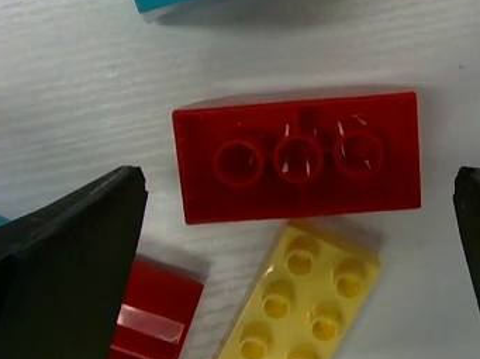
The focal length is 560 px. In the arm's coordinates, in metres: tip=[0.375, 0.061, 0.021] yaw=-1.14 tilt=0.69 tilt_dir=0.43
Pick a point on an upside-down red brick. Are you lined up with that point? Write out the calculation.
Upside-down red brick: pixel (299, 156)
Spot straight below the gripper: (296, 179)
Offset right in the image ≈ 0.001 m
Offset up in the image ≈ 0.007 m
Image right, in the arm's axes = (cos(yaw), sin(yaw)) = (cos(-1.14), sin(-1.14)) = (0.418, -0.909)
Image up, in the arm's axes = (-sin(yaw), cos(yaw)) = (0.909, 0.418)
Move = offset right * image right + offset up * image up = 0.001 * (0.418, -0.909) + 0.007 * (0.909, 0.418) = (0.007, 0.002) m
Goal = tip + move = (0.375, 0.061) + (0.007, 0.002) = (0.382, 0.063) m
Length of the move = sqrt(0.007^2 + 0.002^2) = 0.007 m
Lined up (within 0.02 m)? 0.007 < 0.02, so yes
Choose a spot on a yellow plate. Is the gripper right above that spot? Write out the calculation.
Yellow plate: pixel (280, 344)
Spot straight below the gripper: (296, 179)
Offset right in the image ≈ -0.006 m
Offset up in the image ≈ -0.056 m
Image right, in the arm's axes = (cos(yaw), sin(yaw)) = (cos(-1.14), sin(-1.14)) = (0.418, -0.909)
Image up, in the arm's axes = (-sin(yaw), cos(yaw)) = (0.909, 0.418)
Move = offset right * image right + offset up * image up = -0.006 * (0.418, -0.909) + (-0.056) * (0.909, 0.418) = (-0.053, -0.018) m
Goal = tip + move = (0.375, 0.061) + (-0.053, -0.018) = (0.322, 0.043) m
Length of the move = sqrt((-0.053)^2 + (-0.018)^2) = 0.056 m
Lined up (within 0.02 m)? 0.056 >= 0.02, so no
